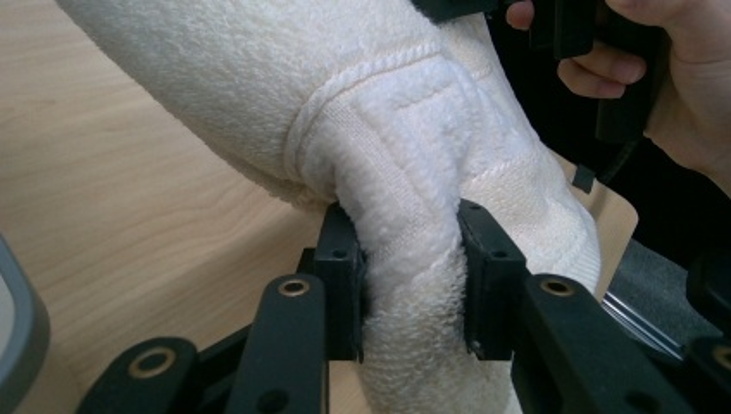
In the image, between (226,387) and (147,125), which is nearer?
(226,387)

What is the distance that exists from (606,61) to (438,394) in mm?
208

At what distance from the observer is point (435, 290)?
0.08 m

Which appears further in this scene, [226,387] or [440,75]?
[440,75]

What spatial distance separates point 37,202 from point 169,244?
0.09 m

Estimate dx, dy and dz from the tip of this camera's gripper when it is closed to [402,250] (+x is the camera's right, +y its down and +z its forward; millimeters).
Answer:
(-1, 2, -30)

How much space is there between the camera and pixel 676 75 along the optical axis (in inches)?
7.70

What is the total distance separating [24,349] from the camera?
0.11m

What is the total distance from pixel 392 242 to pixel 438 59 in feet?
0.17

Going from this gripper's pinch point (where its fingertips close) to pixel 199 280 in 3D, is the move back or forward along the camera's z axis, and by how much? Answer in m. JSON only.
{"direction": "forward", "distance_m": 0.116}

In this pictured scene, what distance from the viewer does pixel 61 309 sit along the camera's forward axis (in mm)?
199

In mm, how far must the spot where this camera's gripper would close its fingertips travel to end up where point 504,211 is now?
40

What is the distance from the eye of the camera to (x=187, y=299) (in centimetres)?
22.0

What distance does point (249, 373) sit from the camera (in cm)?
5.1

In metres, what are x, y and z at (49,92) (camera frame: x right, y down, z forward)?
(-0.257, -0.093, 0.301)

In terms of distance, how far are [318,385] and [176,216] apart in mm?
240

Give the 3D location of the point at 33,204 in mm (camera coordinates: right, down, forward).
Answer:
(-210, -2, 235)

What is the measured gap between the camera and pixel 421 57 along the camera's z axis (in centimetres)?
9.6

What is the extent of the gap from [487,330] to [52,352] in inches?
8.46

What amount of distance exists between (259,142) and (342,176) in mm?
22

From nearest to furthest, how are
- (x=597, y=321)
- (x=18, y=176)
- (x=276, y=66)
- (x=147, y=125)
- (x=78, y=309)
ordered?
(x=597, y=321) → (x=276, y=66) → (x=78, y=309) → (x=18, y=176) → (x=147, y=125)

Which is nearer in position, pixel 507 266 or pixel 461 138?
pixel 507 266

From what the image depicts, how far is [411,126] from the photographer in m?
0.09

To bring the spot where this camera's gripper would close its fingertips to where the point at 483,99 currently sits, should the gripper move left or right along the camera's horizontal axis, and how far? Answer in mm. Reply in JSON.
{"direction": "right", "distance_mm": 29}

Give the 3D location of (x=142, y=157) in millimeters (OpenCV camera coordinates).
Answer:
(-169, -37, 280)

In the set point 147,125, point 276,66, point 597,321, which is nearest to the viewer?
point 597,321

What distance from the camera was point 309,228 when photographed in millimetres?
275
